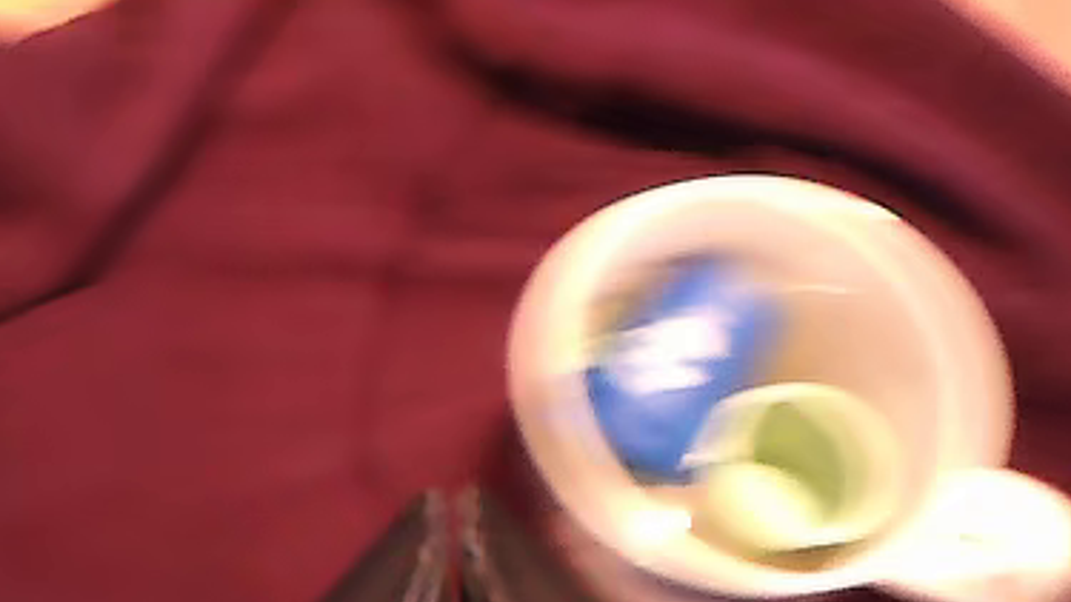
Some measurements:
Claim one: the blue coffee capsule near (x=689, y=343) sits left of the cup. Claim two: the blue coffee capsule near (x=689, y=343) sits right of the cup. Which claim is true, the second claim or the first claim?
The first claim
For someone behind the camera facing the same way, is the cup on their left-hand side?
No
